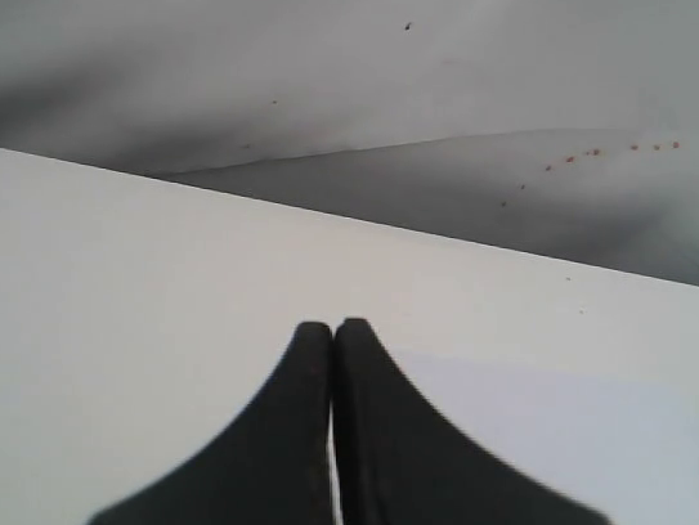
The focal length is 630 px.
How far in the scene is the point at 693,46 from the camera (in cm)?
71.7

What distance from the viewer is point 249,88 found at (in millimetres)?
739

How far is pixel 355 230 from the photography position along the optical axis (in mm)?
697

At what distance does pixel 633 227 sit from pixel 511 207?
185 mm

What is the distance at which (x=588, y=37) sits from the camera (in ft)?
2.337

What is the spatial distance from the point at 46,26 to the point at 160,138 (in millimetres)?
177

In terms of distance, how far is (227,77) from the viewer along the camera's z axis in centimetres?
72.8

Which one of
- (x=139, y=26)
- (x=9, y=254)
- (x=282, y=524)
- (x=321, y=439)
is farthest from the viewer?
(x=139, y=26)

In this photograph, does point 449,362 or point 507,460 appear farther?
point 449,362

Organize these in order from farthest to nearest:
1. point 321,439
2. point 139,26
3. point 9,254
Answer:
point 139,26, point 9,254, point 321,439

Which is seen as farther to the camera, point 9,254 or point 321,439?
point 9,254

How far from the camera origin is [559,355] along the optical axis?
0.630m

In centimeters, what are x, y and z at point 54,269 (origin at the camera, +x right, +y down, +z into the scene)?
(-24.9, 0.6, 53.1)

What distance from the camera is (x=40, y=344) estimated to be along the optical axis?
1.545 ft

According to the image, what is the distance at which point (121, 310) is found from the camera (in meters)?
0.518

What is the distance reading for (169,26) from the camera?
0.681 m

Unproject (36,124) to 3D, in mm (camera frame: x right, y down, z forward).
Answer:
(-381, -168, 756)

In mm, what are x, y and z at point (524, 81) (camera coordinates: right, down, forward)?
(207, -215, 751)

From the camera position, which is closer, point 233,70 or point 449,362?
point 449,362

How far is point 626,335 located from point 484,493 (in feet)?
2.240

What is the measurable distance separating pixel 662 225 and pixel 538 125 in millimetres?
277

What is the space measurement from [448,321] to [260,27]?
0.378m

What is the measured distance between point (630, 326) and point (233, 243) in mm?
430
